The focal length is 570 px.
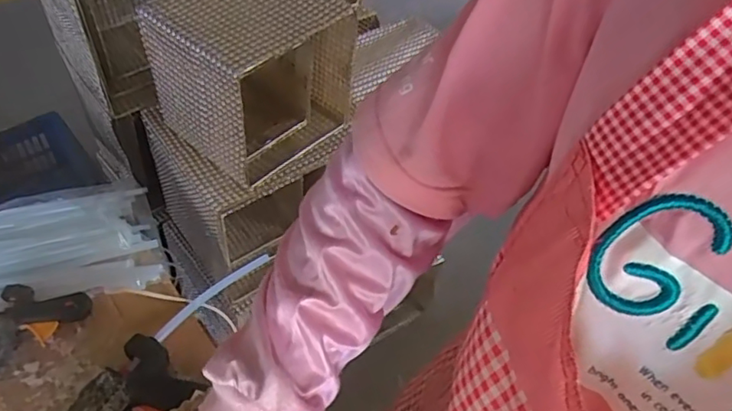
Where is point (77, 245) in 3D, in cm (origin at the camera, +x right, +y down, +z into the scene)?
(-41.6, 5.7, 78.1)

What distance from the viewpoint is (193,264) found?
106.5cm

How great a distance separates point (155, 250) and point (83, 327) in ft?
0.48

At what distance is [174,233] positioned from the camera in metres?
1.09

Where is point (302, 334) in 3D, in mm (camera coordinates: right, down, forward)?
(-39, 75, 329)

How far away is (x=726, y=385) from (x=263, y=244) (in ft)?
3.07

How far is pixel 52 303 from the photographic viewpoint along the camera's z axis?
69.4 centimetres

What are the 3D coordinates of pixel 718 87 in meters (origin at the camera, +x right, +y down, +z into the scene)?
(0.114, -0.039, 0.201)

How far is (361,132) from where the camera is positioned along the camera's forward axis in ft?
1.20

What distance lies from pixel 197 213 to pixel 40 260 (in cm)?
23.4

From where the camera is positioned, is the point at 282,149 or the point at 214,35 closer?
the point at 214,35

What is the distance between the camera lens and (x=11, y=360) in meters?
0.67

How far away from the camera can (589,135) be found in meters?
0.24

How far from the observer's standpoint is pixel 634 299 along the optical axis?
0.21 m

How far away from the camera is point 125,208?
0.86m

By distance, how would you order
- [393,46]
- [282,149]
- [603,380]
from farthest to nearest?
[393,46] → [282,149] → [603,380]

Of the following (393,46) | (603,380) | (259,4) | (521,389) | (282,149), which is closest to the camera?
(603,380)

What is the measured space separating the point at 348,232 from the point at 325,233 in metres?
0.01

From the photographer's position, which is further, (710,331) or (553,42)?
(553,42)

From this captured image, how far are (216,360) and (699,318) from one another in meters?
0.24

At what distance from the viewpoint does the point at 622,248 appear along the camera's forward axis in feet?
0.71

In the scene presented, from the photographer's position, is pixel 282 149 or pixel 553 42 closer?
pixel 553 42
